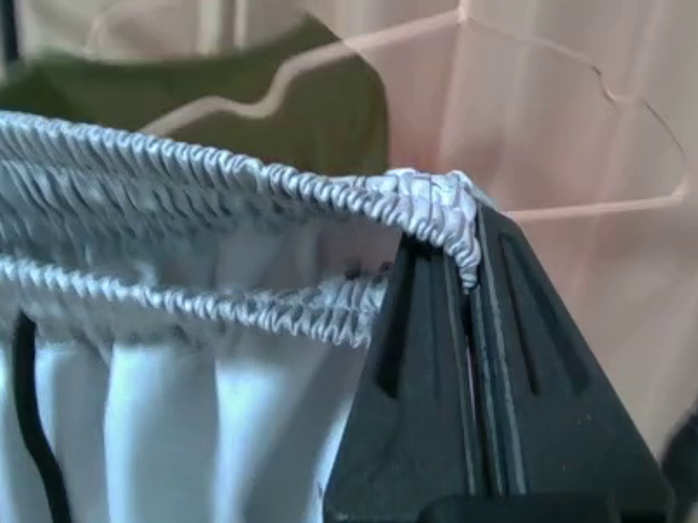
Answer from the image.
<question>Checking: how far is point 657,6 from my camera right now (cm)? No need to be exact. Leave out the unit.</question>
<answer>44</answer>
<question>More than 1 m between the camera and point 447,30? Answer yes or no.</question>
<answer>No</answer>
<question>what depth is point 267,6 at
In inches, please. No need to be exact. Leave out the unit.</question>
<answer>25</answer>
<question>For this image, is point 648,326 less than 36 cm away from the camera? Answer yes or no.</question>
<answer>No</answer>
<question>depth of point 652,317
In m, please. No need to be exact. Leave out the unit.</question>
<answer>0.53</answer>
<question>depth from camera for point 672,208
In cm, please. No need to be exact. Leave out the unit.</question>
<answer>49</answer>
